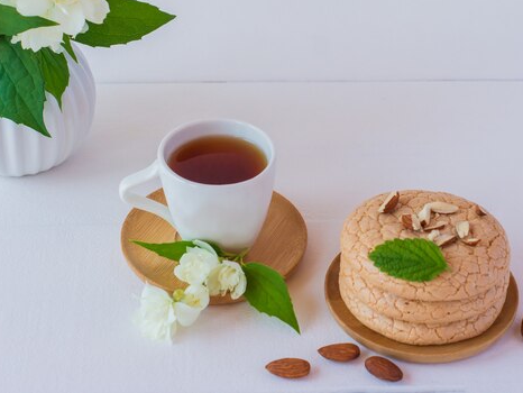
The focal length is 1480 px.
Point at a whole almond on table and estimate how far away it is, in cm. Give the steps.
Position in the image: (288, 367)
Opposite edges: (266, 367), (309, 368)
Size in the image = √((309 - 266)² + (368 - 367)²) = 43 px
Real size ≈ 2.2 cm
Depth = focal length · real size / size in the image = 1480 · 2.2 / 43 = 75.7 cm
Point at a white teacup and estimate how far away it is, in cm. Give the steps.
Position in the image: (207, 200)
Opposite edges: (122, 180), (271, 197)
Size in the image = √((271 - 122)² + (197 - 180)²) = 150 px
Real size ≈ 8.2 cm
Depth = focal length · real size / size in the image = 1480 · 8.2 / 150 = 80.9 cm
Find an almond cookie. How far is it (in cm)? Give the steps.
Position in the image: (438, 295)
Opposite edges: (341, 255), (507, 282)
Size in the image = √((507 - 341)² + (282 - 255)²) = 168 px
Real size ≈ 8.9 cm
Depth = focal length · real size / size in the image = 1480 · 8.9 / 168 = 78.4 cm
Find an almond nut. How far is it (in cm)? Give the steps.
Position in the image: (340, 352)
Opposite edges: (318, 352), (359, 352)
Size in the image = 359 - 318 = 41 px
Real size ≈ 2.2 cm
Depth = focal length · real size / size in the image = 1480 · 2.2 / 41 = 79.4 cm
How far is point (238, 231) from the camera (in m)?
0.817
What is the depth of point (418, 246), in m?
0.770
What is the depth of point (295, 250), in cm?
84.6
